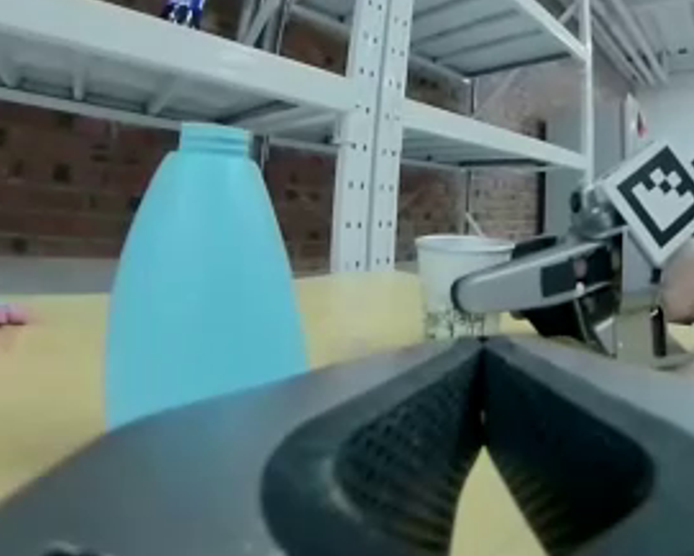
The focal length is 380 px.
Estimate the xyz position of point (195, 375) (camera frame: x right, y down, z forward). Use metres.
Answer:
(-0.049, 0.032, 0.136)

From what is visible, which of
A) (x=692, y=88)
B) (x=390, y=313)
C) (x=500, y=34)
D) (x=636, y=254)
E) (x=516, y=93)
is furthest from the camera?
(x=692, y=88)

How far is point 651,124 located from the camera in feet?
11.531

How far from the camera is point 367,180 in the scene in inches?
23.42

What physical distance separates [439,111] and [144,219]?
64.0 centimetres

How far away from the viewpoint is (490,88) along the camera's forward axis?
1614 mm

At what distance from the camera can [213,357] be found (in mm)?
136

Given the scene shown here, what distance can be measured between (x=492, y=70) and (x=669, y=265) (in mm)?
1473

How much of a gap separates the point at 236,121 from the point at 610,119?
193.5cm

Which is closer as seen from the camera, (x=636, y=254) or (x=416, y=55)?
(x=636, y=254)

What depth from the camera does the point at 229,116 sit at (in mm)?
883

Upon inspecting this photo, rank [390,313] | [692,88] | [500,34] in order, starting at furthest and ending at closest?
[692,88] → [500,34] → [390,313]

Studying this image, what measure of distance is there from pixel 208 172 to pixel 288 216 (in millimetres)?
1131

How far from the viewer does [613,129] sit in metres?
1.662

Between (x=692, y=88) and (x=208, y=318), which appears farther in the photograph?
(x=692, y=88)

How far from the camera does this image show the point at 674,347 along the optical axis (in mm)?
229

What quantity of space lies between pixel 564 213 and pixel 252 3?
76.02 inches

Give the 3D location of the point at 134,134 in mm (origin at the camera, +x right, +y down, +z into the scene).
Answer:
(-557, -320, 955)

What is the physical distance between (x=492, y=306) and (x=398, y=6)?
0.577 metres

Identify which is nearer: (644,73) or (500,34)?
(500,34)

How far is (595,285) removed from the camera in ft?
0.746

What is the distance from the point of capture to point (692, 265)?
20.9cm

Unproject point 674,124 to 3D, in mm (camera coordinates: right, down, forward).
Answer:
(3917, -1666, 3287)
